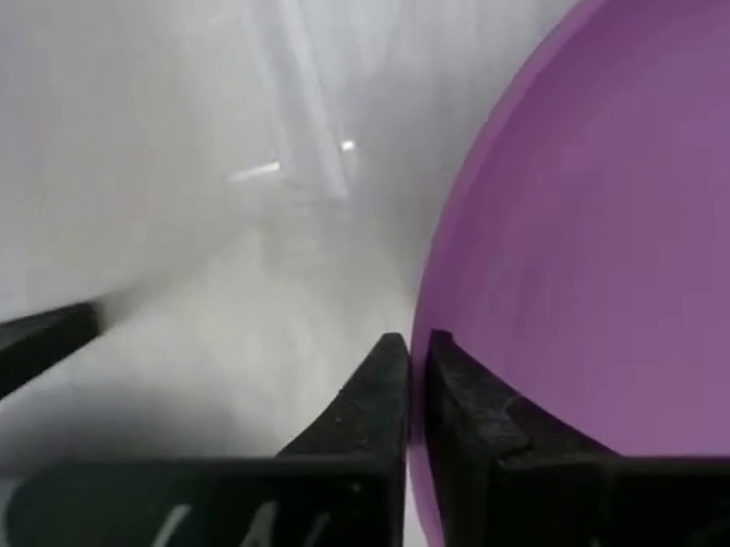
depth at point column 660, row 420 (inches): 5.6
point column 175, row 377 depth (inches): 7.3
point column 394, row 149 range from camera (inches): 6.0
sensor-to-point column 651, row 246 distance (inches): 5.1
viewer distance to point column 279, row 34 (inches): 5.8
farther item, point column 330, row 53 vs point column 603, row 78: point column 330, row 53
